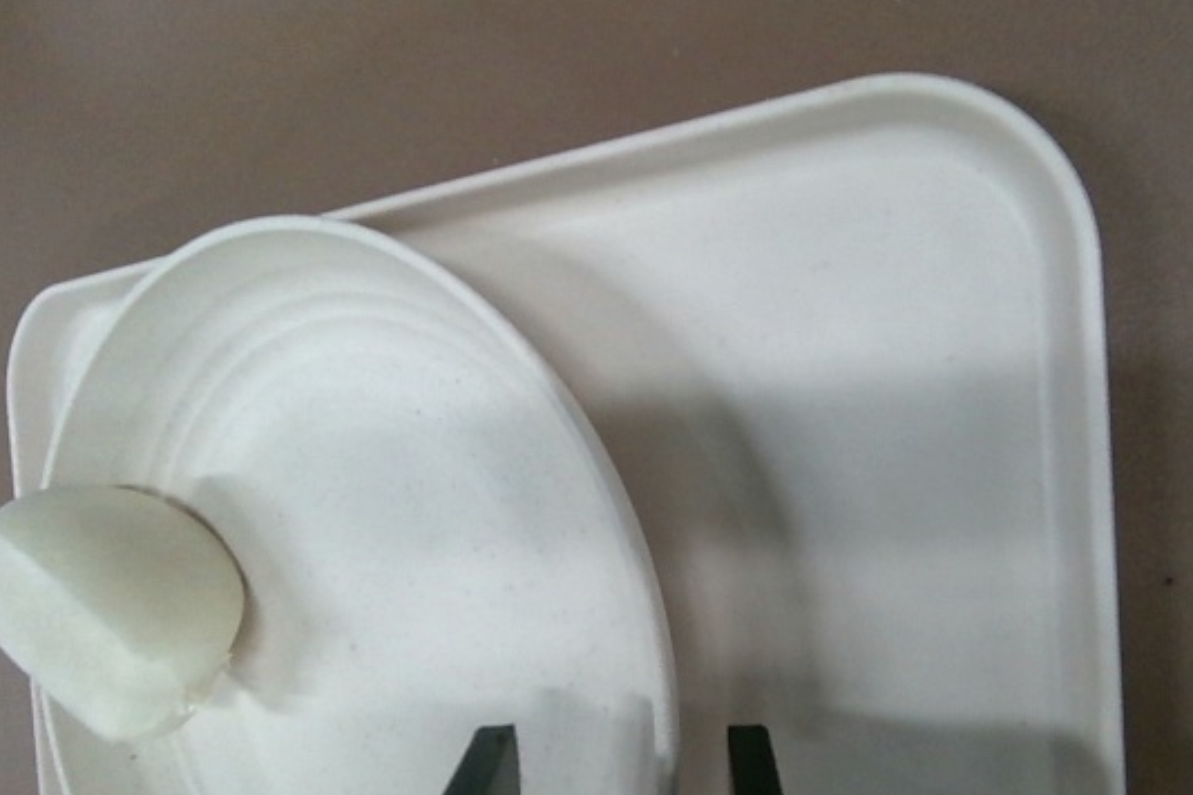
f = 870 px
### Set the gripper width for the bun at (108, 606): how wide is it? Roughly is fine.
About 6 centimeters

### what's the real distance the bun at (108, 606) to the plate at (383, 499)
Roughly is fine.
About 7 centimeters

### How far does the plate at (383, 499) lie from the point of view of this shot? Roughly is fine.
About 20 centimeters

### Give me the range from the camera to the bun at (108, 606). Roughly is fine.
About 20 centimeters

